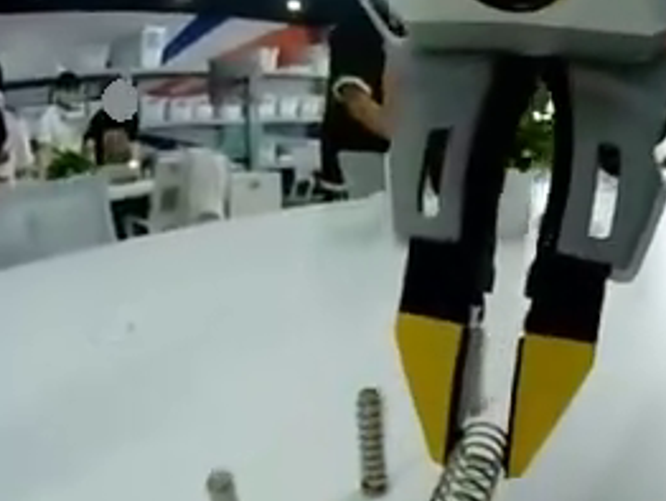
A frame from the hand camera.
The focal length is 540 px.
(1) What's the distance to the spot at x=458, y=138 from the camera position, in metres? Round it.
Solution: I'd say 0.15 m.
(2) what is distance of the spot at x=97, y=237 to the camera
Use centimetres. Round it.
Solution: The camera is 124 cm from the spot at x=97, y=237.
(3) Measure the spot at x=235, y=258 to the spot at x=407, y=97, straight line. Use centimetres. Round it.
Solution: 75 cm or so.
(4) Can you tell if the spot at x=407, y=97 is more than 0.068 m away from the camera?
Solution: yep
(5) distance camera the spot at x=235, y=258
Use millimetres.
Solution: Somewhere near 885 mm.
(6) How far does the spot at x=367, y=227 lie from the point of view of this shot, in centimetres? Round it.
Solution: Its depth is about 113 cm.
